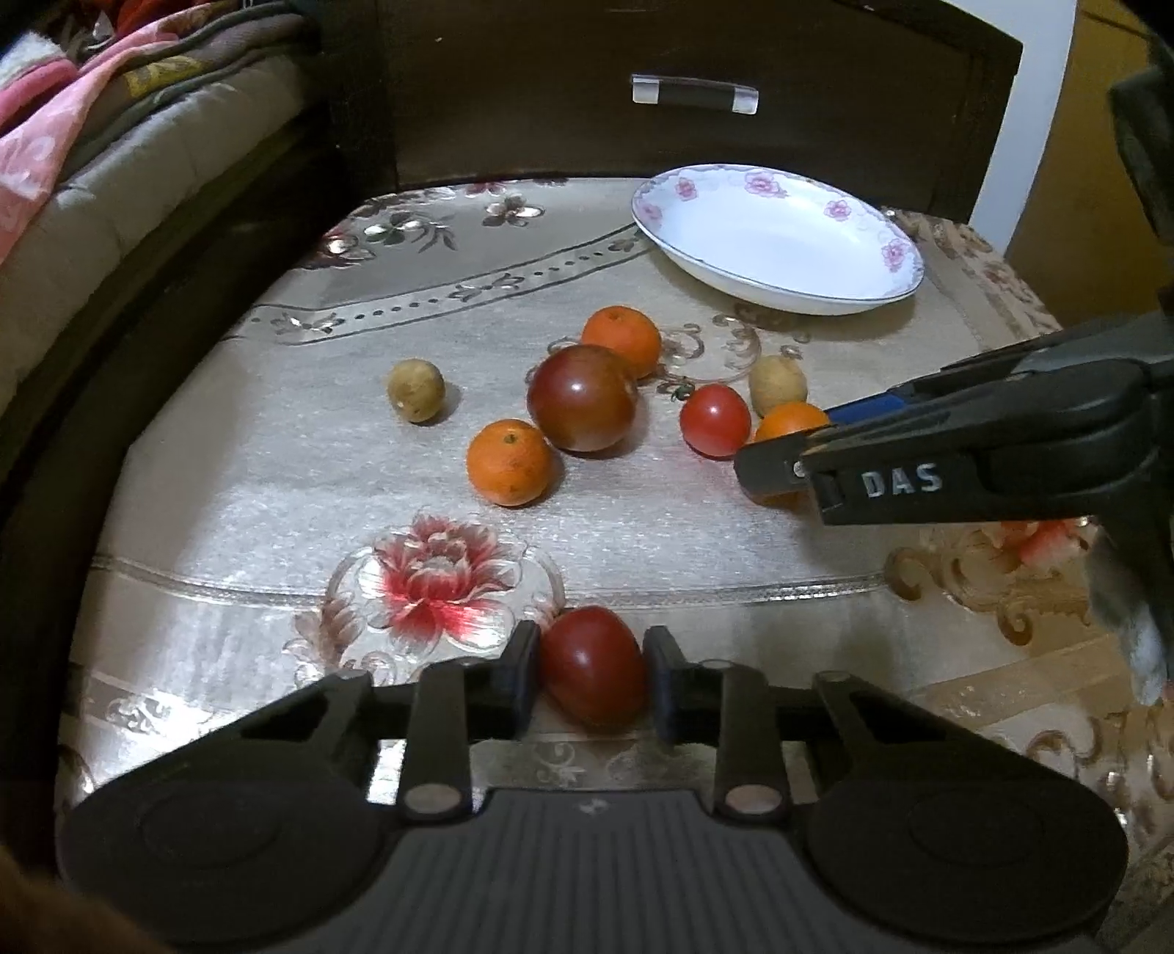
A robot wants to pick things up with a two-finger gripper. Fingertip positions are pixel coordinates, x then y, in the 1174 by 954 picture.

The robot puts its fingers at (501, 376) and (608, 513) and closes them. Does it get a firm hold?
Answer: Yes

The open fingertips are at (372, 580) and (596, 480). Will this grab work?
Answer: No

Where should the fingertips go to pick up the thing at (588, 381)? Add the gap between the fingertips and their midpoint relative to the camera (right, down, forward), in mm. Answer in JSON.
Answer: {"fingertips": [[514, 381], [603, 494]], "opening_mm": 69, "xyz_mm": [-14, -30, 208]}

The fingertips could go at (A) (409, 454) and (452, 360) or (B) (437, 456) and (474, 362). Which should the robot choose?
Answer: A

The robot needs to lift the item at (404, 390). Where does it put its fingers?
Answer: [[368, 417], [469, 388]]

